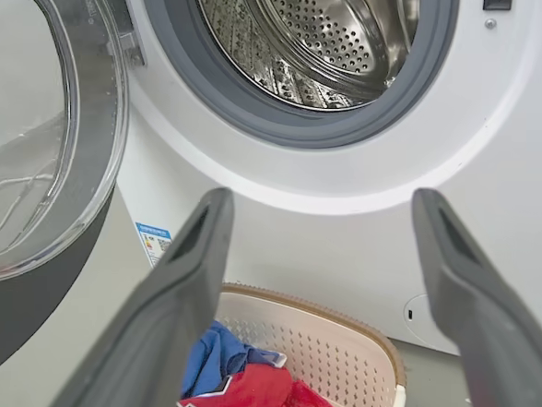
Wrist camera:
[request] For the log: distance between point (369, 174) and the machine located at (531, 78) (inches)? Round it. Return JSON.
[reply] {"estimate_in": 8}
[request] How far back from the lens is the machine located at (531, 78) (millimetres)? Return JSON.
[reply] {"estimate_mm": 353}
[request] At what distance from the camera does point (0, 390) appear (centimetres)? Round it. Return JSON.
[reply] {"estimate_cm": 73}
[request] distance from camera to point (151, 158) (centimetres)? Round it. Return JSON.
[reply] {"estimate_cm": 64}
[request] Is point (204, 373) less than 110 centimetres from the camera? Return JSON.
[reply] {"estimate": true}
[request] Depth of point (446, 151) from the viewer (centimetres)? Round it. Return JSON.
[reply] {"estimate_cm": 45}
